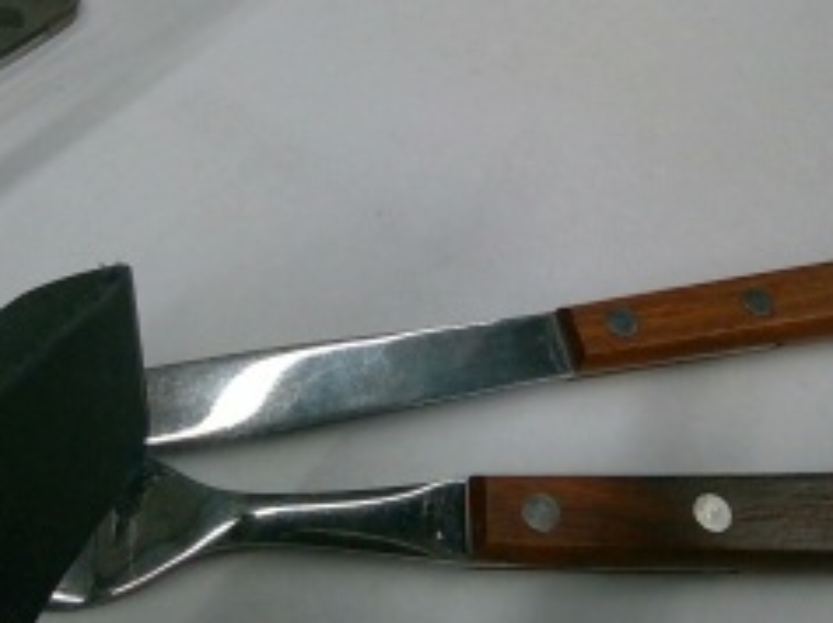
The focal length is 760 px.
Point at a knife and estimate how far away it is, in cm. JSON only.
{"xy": [243, 393], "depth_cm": 13.2}
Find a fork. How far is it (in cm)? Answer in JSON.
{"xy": [820, 519], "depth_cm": 11.7}
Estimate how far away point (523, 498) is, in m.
0.116
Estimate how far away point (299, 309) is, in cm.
14.4
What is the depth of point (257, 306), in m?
0.144
